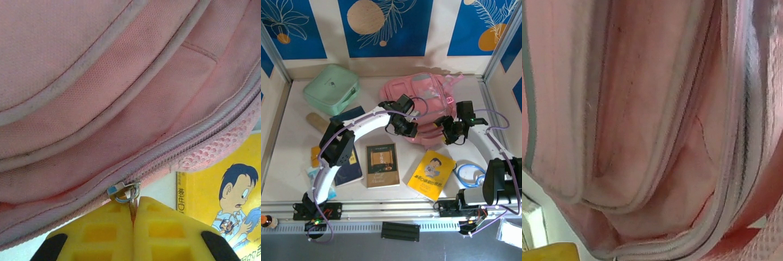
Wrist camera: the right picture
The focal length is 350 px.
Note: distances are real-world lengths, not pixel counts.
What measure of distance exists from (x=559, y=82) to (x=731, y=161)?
0.088 meters

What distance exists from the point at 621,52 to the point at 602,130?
43mm

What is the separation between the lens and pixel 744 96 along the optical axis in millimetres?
99

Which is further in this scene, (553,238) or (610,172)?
(553,238)

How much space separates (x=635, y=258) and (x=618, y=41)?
10.6 centimetres

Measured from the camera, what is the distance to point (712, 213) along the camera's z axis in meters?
0.125

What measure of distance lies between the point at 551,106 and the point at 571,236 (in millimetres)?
250

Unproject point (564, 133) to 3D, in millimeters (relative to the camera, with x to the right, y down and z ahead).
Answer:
(-43, 2, 178)

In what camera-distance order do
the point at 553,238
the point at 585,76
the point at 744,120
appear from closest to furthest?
the point at 744,120 → the point at 585,76 → the point at 553,238

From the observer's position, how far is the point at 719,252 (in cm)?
14.1

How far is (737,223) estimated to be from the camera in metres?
0.131

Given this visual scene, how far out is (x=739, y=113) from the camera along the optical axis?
0.330ft

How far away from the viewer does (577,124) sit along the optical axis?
0.166 meters

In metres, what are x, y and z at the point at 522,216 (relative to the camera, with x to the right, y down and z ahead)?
(-0.145, 0.097, 0.409)

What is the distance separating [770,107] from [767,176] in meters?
0.030

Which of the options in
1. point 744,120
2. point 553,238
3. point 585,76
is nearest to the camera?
point 744,120

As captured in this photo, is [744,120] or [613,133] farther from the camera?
[613,133]

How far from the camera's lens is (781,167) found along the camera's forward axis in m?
0.115

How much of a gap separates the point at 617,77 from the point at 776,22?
0.079 metres

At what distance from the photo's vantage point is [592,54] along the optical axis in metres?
0.141

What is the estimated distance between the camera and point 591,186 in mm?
200

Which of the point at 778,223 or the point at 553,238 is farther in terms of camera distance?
the point at 553,238

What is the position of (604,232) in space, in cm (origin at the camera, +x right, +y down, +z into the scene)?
(-3.1, 6.8, 23.7)
